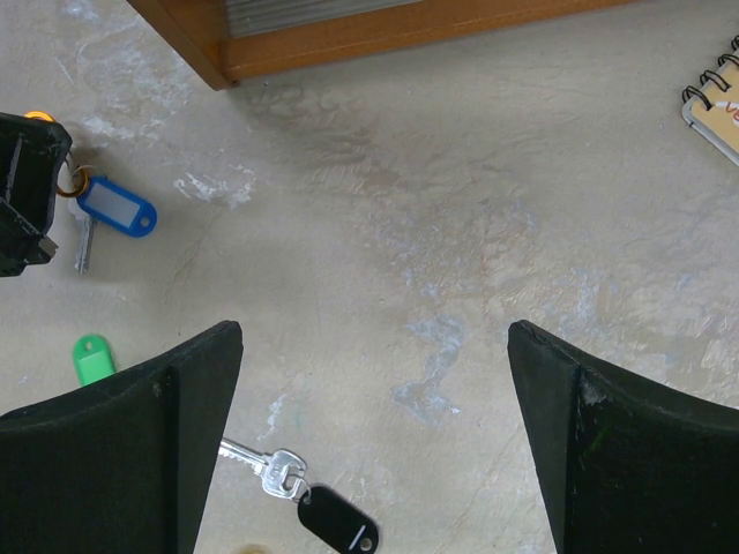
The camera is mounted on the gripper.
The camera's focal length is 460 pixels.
To approach the green-tagged key at (90, 352), should a gripper at the image's centre head right or left in the picture?
Options: left | right
left
To push the black-tagged key at (327, 514) closer to the green-tagged key at (90, 352), which way in the camera image should the gripper shove it, right or left?
Options: right | left
left
Would a line sliding down from the top of the photo reach the green-tagged key at (90, 352) before the black-tagged key at (327, 514)?
Options: yes | no
yes
